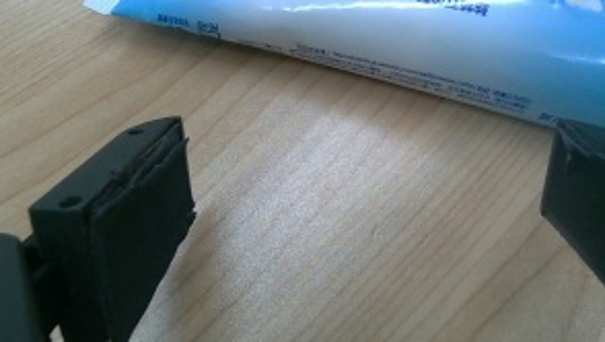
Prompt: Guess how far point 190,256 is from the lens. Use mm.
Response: 116

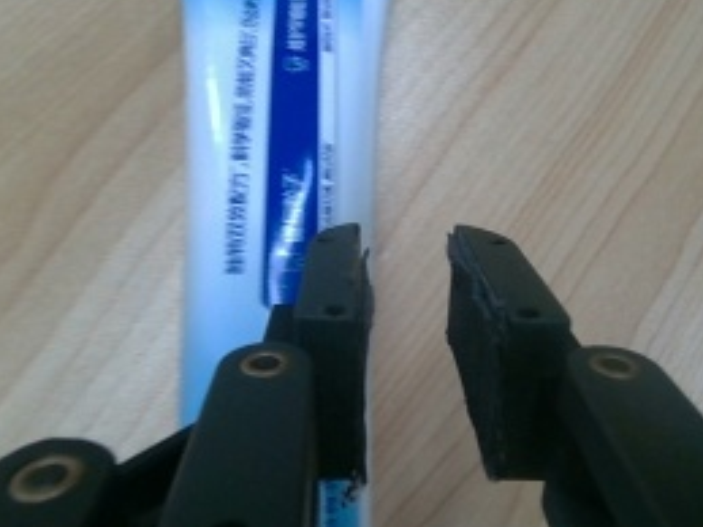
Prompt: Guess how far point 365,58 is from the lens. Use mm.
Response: 140

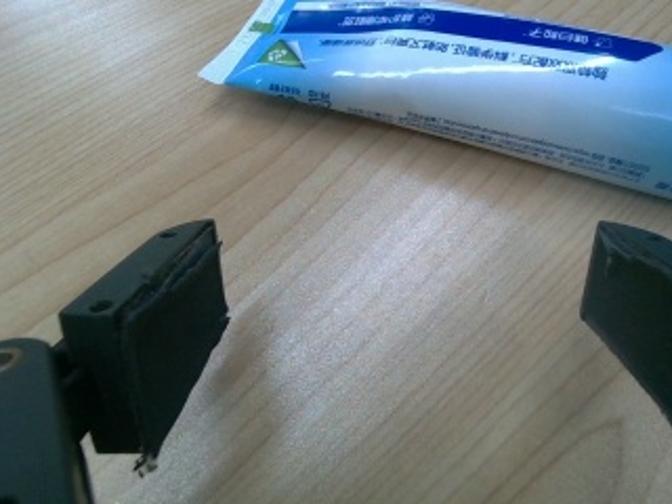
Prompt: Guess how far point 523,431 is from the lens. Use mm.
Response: 103

